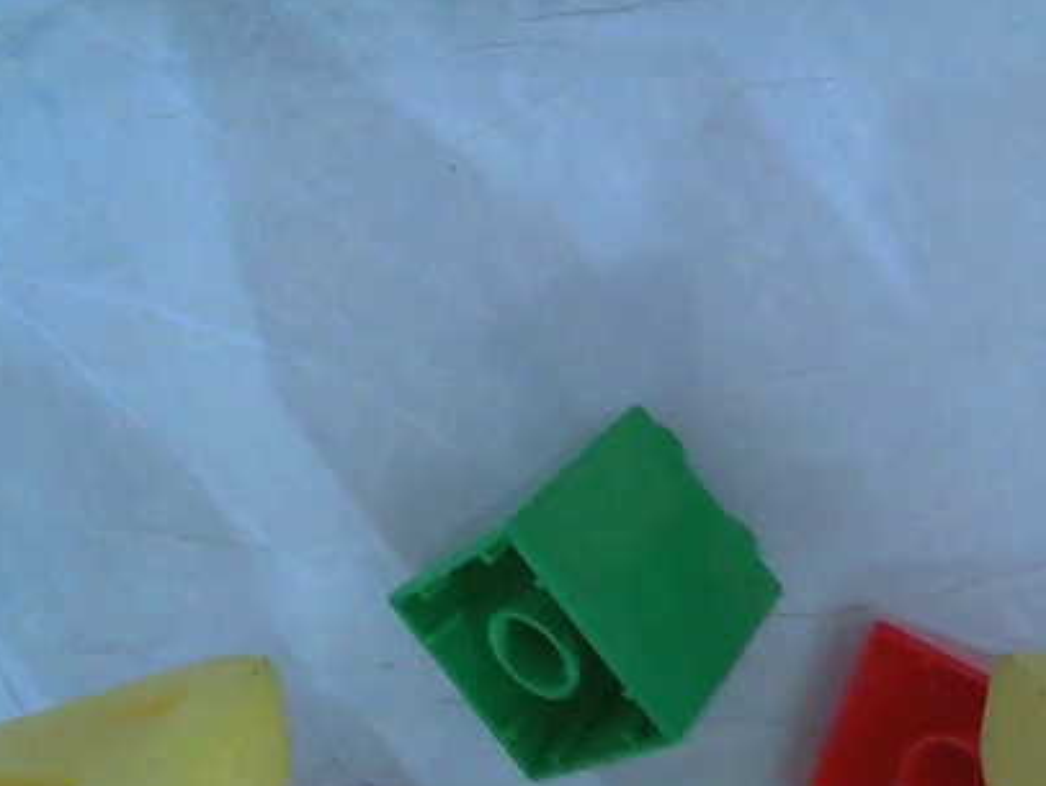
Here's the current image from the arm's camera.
The green lego at pixel [586, 596]: how wide, in inches?
1.6
Is it the table at pixel [900, 222] or the green lego at pixel [586, 596] that's closer to the camera?
green lego
